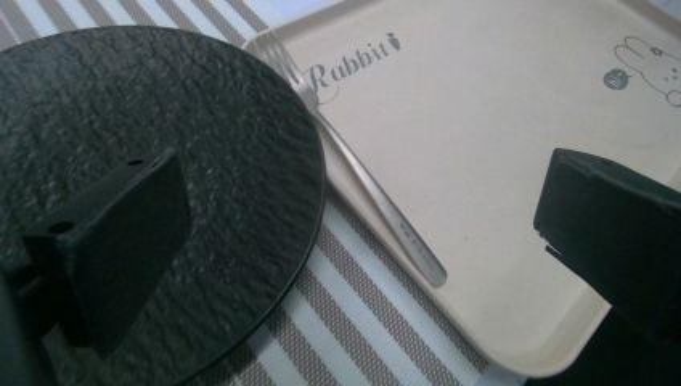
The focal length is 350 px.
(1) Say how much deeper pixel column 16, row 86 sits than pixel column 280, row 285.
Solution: Something like 3.5 cm.
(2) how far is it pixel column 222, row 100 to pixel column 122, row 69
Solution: It's about 6.2 cm.
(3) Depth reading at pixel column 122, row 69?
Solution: Roughly 20.7 cm.
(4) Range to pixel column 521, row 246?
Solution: About 20.6 cm from the camera.
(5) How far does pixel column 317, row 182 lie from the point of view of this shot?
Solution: Roughly 18.2 cm from the viewpoint.
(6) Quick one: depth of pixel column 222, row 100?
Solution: Close to 20.8 cm.
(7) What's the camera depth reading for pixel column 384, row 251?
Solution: Roughly 19.5 cm.
